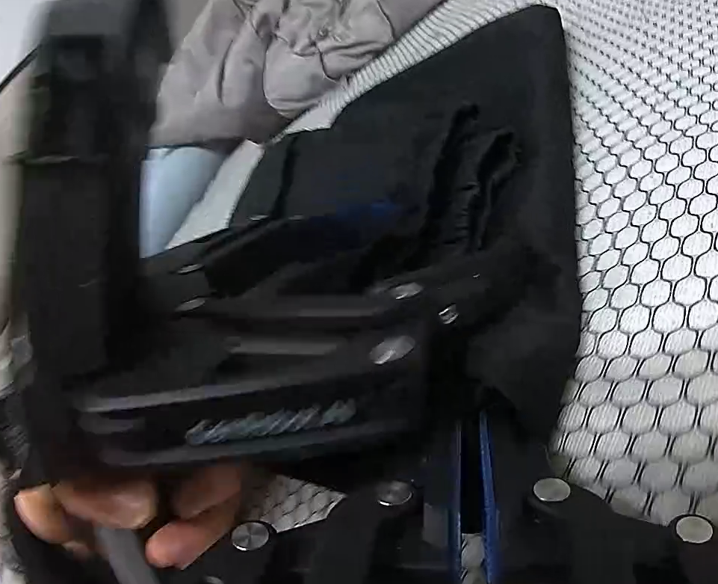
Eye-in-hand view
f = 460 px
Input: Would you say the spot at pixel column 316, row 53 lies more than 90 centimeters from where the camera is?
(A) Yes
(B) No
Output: (B) No
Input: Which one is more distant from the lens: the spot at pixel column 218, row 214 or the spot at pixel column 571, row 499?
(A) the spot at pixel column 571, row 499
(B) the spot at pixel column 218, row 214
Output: (B) the spot at pixel column 218, row 214
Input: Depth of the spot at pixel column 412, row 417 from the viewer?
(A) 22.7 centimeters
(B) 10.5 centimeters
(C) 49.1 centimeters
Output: (B) 10.5 centimeters
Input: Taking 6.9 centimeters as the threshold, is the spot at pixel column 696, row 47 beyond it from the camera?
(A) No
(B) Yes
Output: (B) Yes
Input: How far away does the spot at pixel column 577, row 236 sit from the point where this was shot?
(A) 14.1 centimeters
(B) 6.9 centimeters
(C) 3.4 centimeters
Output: (A) 14.1 centimeters
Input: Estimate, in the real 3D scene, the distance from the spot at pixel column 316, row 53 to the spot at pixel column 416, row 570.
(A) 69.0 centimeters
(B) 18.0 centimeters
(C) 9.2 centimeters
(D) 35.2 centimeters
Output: (A) 69.0 centimeters
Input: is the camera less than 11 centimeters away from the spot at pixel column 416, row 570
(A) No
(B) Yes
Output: (B) Yes
